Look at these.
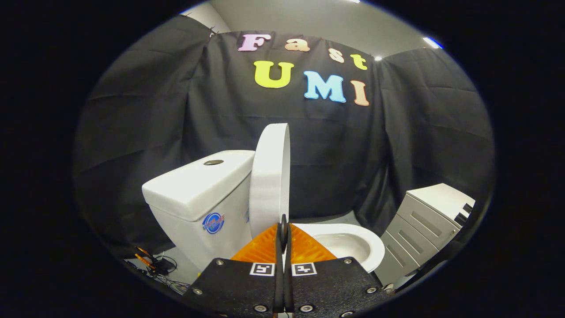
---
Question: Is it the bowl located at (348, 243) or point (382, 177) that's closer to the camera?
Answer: The bowl located at (348, 243)

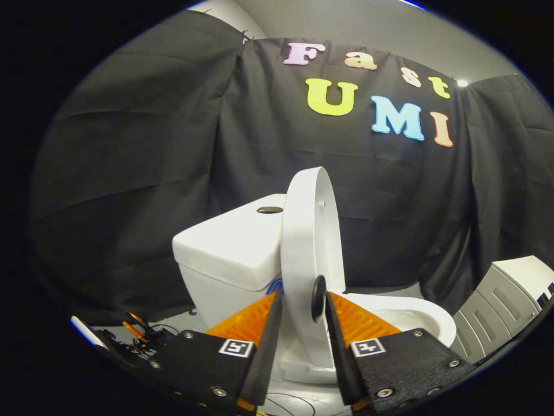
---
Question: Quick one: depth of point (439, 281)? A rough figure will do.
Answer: Approx. 79 cm

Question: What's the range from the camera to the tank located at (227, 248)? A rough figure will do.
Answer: Approx. 19 cm

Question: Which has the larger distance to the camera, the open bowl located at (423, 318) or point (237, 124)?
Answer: Point (237, 124)

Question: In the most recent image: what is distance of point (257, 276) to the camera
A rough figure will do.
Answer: Approx. 16 cm

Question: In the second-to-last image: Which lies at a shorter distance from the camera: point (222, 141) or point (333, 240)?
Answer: Point (333, 240)

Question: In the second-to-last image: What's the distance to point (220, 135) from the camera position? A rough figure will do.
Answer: Approx. 89 cm

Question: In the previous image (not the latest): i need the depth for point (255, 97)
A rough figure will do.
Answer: Approx. 89 cm

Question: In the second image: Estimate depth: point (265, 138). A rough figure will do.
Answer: Approx. 95 cm

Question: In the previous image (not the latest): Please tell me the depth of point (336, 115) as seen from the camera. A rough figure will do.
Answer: Approx. 101 cm

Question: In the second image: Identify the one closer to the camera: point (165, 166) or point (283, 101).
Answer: Point (165, 166)

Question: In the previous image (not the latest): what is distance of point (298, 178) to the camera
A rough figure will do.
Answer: Approx. 102 cm

